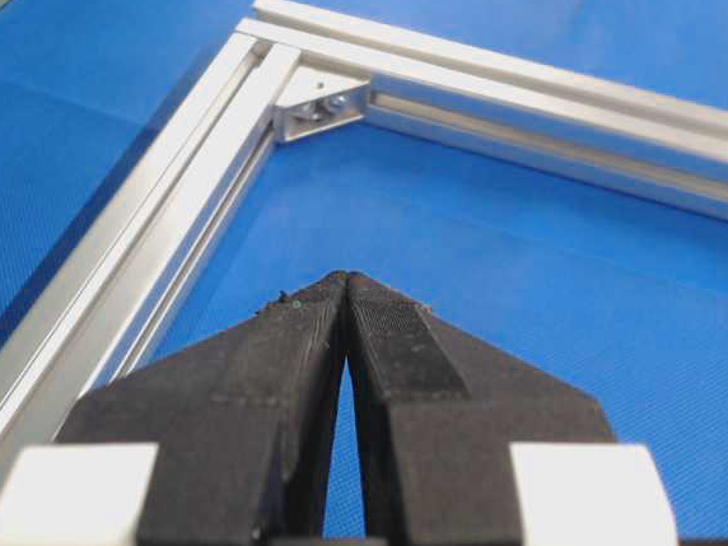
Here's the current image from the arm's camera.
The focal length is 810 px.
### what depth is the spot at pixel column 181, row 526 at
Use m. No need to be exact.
0.06 metres

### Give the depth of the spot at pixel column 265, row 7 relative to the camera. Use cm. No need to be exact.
34 centimetres

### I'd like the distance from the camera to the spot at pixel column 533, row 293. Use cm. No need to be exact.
28 centimetres

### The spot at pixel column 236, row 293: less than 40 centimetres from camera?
yes

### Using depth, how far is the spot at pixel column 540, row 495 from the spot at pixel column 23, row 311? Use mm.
231 millimetres

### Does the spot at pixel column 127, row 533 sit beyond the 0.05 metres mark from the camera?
yes

